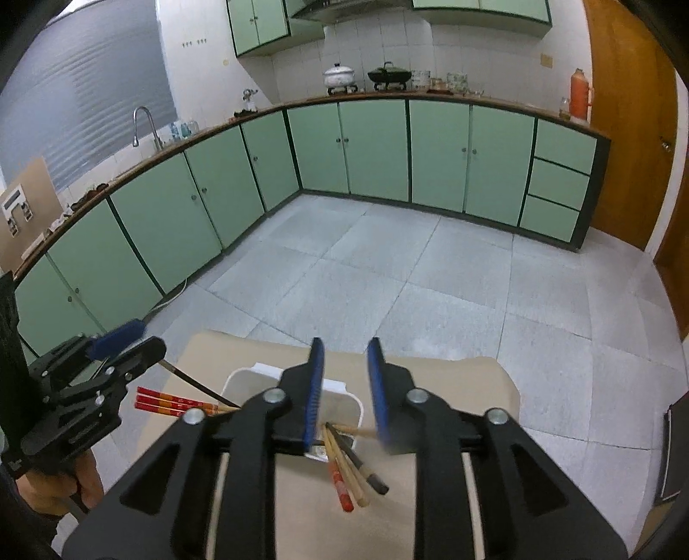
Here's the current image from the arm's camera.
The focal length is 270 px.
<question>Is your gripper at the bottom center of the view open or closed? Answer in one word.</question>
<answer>Open</answer>
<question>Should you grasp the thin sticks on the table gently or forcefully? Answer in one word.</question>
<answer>Gently</answer>
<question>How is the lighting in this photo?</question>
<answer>The room is evenly lit and bright enough to see the cabinets and floor clearly.</answer>
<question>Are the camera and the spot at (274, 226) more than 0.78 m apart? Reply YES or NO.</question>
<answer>YES</answer>
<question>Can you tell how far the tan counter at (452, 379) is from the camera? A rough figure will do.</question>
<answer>0.4 m</answer>
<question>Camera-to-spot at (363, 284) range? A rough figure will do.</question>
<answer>1.3 m</answer>
